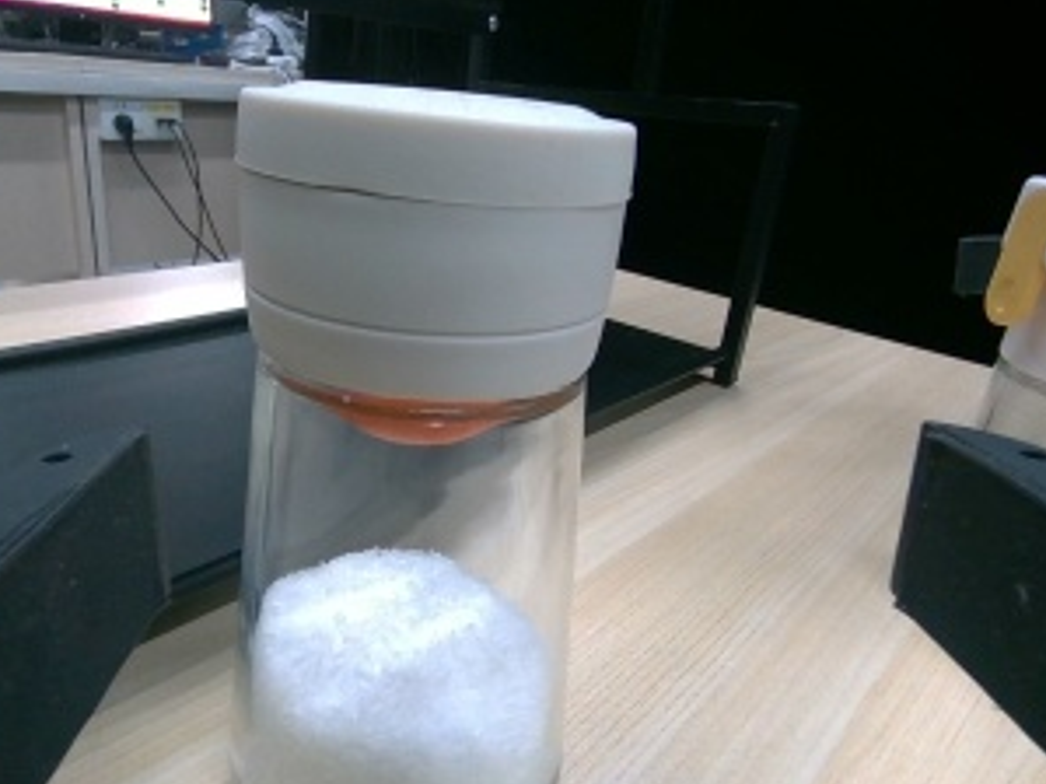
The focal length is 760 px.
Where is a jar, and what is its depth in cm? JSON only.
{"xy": [432, 208], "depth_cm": 9.2}
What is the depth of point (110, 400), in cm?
31.4
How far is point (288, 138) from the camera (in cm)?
9.6
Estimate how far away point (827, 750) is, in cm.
17.6
